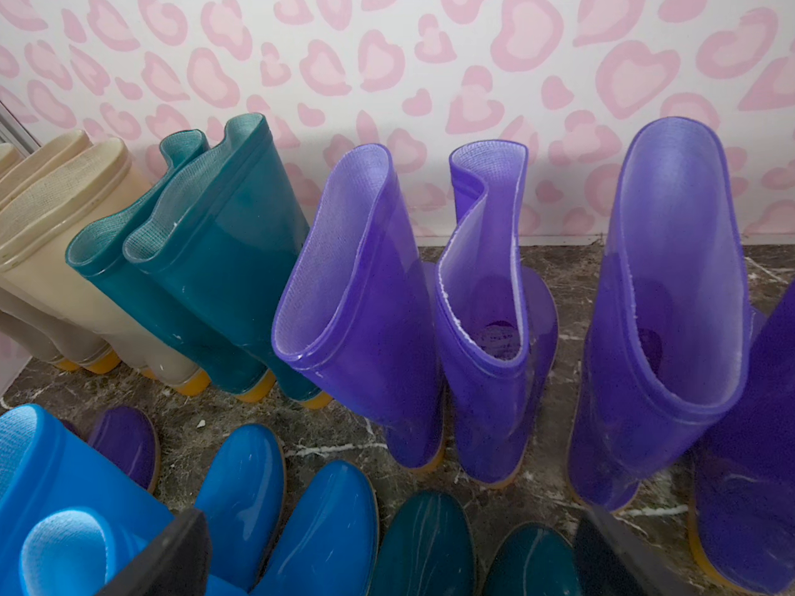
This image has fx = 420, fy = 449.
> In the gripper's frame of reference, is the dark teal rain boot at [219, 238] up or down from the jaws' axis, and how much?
Go 2.3 cm down.
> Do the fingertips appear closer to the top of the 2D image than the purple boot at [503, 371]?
No.
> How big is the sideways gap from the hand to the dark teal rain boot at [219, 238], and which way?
Just about 13.3 cm left.
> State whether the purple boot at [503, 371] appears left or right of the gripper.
Easy: right.
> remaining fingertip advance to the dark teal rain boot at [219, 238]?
24.5 cm forward.
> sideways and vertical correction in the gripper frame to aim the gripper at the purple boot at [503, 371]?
You'd move 5.0 cm right and 2.5 cm down.
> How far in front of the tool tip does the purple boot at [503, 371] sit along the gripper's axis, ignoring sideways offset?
It's 8.9 cm.
